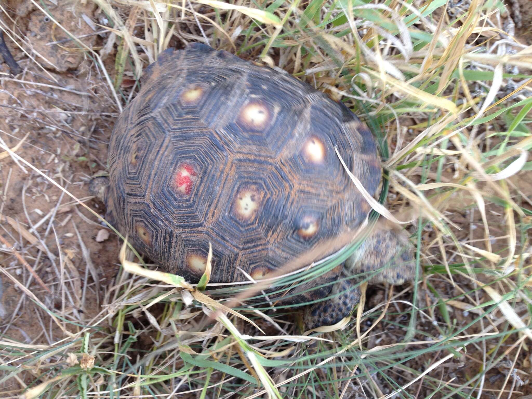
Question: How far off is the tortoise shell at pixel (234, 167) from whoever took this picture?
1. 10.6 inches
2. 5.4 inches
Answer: 1

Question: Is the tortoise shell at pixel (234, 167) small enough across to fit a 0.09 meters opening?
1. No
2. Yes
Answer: 1

